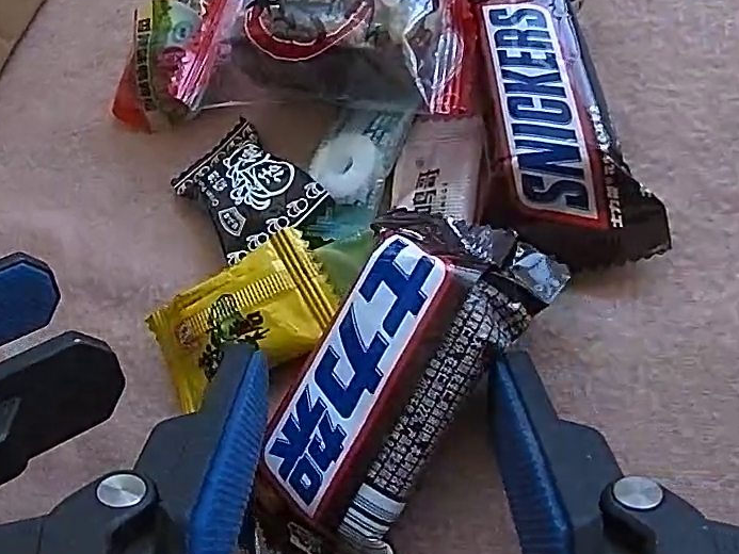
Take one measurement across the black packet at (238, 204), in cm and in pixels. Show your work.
Actual span ≈ 2.4 cm
Edges: (213, 227), (287, 162)
Span in pixels = √((287 - 213)² + (227 - 162)²) = 98 px
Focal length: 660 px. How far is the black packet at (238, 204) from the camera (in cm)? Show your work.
Depth = focal length × actual span / span in pixels = 660 × 2.4 / 98 = 16.2 cm
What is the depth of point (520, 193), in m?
0.130
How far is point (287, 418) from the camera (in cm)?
11.6
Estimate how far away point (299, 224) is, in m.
0.151
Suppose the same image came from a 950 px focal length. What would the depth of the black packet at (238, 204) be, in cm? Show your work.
Depth = focal length × actual span / span in pixels = 950 × 2.4 / 98 = 23.3 cm
